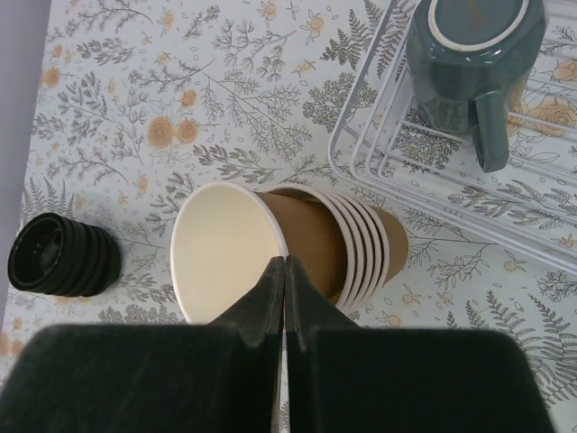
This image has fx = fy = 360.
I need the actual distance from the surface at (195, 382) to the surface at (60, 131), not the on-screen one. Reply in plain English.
0.583 m or so.
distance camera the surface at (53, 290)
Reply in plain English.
It's roughly 0.390 m from the lens.
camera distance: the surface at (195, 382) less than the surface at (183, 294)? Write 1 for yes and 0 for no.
1
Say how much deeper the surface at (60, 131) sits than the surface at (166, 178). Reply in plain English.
The surface at (60, 131) sits 0.073 m further back.
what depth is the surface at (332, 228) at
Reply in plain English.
0.204 m from the camera.
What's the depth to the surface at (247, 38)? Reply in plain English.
Maybe 0.387 m.
